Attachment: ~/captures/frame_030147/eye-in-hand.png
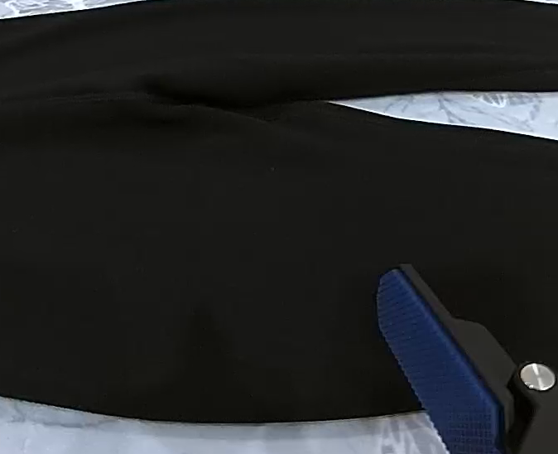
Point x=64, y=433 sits 20.7 cm from the camera.
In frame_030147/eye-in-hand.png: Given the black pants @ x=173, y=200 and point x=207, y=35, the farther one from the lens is point x=207, y=35.
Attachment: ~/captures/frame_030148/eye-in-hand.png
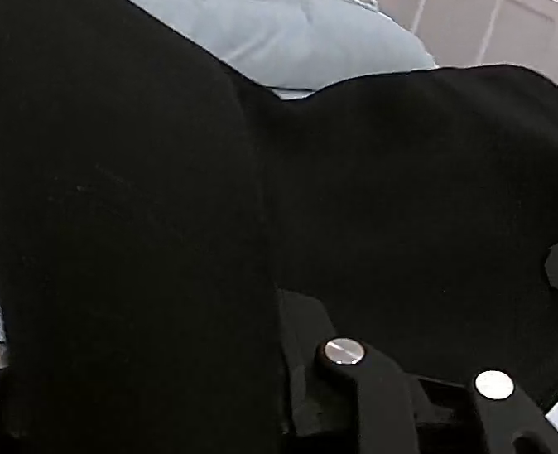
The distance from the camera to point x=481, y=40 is 176.3 cm.
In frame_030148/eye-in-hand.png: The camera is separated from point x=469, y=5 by 178.0 cm.
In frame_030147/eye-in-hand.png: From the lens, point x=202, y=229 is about 27.6 cm away.
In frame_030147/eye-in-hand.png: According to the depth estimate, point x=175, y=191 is 28.9 cm from the camera.
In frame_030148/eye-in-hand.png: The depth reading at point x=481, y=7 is 173.3 cm.
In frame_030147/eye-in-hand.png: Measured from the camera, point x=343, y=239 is 28.0 cm away.
